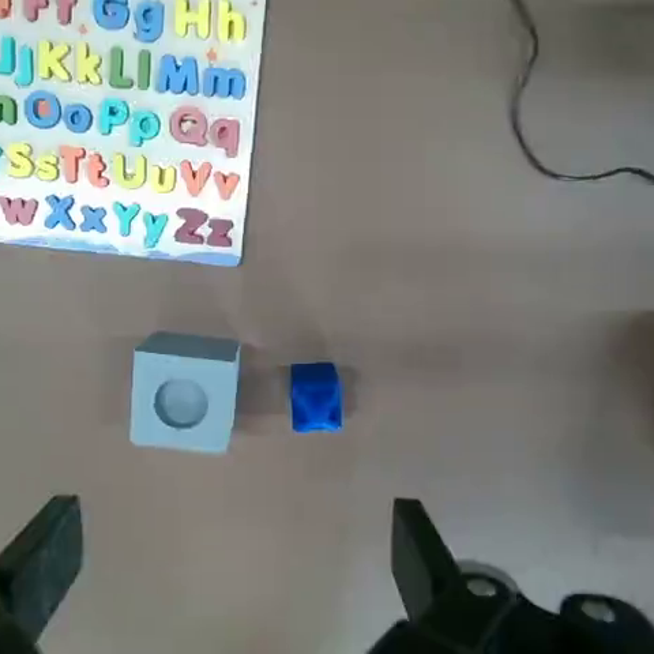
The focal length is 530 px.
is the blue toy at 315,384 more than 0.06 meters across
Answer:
no
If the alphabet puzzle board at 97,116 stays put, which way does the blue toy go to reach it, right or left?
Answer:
left
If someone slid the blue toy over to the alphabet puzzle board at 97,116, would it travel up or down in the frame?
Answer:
up
